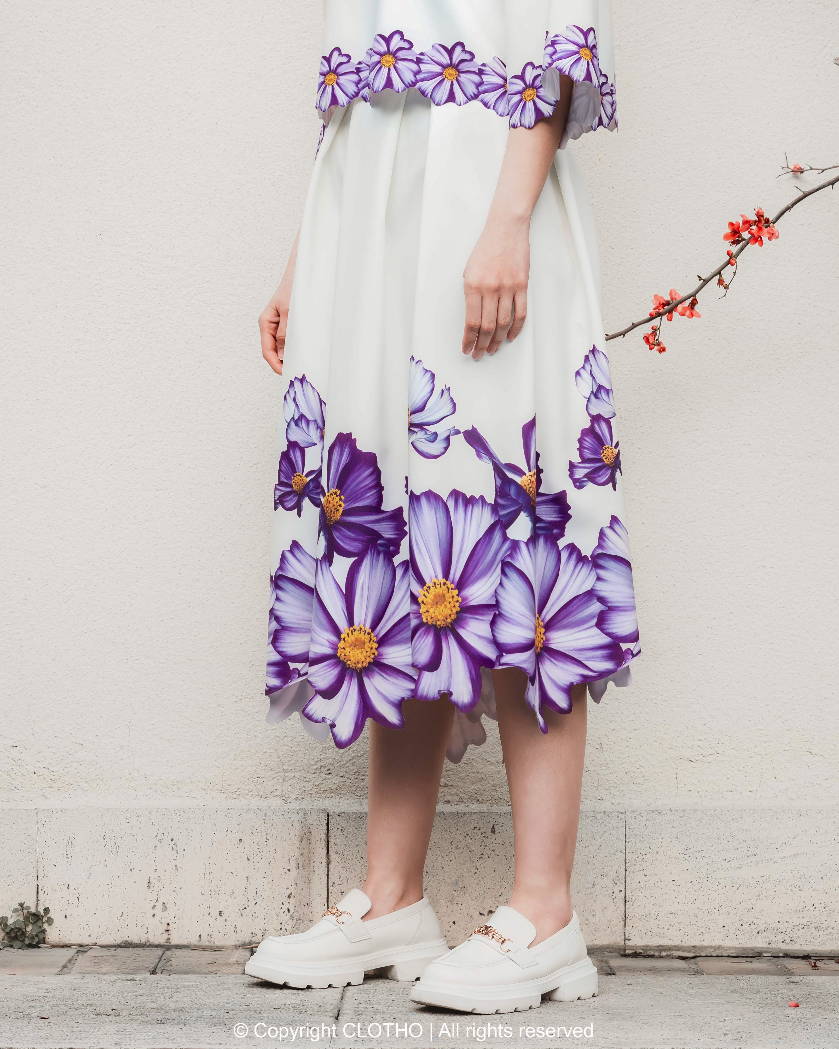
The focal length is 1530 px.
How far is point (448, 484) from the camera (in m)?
1.803
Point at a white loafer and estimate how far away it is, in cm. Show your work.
Location: (351, 947)
Edges: (244, 966), (441, 933)
Size in the image = √((441 − 244)² + (966 − 933)²) = 200 px
Real size ≈ 24.7 cm
Distance from the camera = focal length × real size ÷ size in the image = 1530 × 24.7 ÷ 200 = 189.0 cm
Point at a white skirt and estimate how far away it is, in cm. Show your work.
Location: (439, 441)
Edges: (413, 89), (455, 760)
Size in the image = √((455 − 413)² + (760 − 89)²) = 672 px
Real size ≈ 81.9 cm
Distance from the camera = focal length × real size ÷ size in the image = 1530 × 81.9 ÷ 672 = 186.5 cm
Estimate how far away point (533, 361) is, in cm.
185.1
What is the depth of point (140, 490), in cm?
231.3
